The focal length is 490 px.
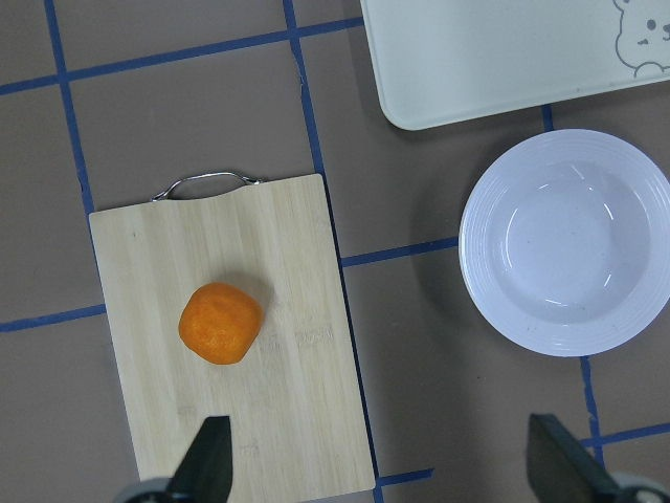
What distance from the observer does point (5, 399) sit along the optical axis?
1.674 ft

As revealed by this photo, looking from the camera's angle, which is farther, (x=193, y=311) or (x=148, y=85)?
(x=148, y=85)

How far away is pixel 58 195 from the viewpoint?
498mm

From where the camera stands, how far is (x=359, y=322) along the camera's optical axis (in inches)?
20.07

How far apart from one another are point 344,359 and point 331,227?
0.138 metres

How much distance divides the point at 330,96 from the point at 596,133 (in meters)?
0.263

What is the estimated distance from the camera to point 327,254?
0.500 meters

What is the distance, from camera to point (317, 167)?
500 mm

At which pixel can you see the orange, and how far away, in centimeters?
[221,324], 43.3 centimeters

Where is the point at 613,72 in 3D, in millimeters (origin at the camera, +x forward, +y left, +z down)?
(496, -283, -185)

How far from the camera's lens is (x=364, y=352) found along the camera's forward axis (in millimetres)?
511

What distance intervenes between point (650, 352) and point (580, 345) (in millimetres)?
100

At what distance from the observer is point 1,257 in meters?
0.501

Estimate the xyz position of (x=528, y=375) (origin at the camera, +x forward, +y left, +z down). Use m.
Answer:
(0.516, -0.202, 0.130)

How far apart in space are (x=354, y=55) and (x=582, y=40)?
0.765 feet

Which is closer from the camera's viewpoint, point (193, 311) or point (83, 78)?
point (193, 311)

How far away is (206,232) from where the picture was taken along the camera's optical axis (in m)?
0.497
